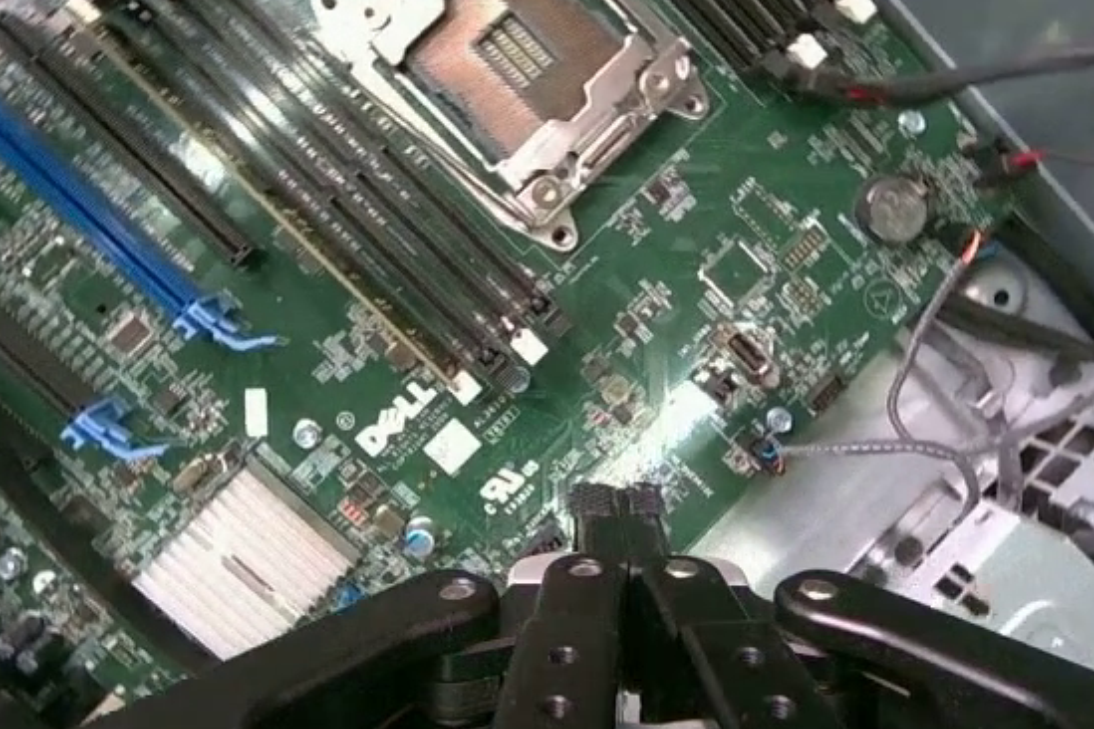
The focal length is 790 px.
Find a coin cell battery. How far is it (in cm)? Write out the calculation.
Location: (897, 204)
Edge pixels: (855, 219), (928, 202)
Span in the image = sqrt((928 - 855)^2 + (219 - 202)^2) = 75 px
Real span ≈ 2.3 cm
Distance = focal length * real span / span in the image = 790 * 2.3 / 75 = 24.2 cm
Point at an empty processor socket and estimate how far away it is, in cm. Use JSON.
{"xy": [505, 46], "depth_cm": 22.7}
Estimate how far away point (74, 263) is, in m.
0.218
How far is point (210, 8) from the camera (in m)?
0.217
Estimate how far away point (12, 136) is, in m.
0.206
